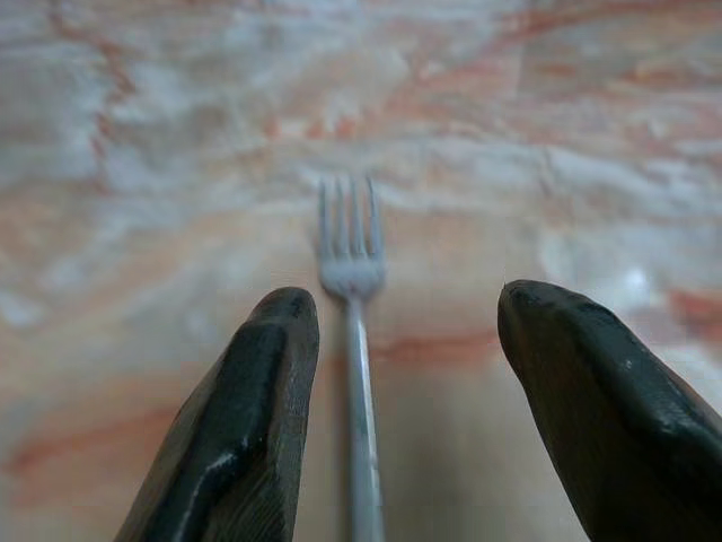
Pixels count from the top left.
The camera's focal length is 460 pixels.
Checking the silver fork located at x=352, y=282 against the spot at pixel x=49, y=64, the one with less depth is the silver fork located at x=352, y=282.
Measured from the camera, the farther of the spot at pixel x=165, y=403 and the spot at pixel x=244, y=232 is the spot at pixel x=244, y=232.
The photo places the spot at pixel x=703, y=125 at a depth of 235 mm.
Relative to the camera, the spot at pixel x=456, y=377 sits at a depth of 130 mm.
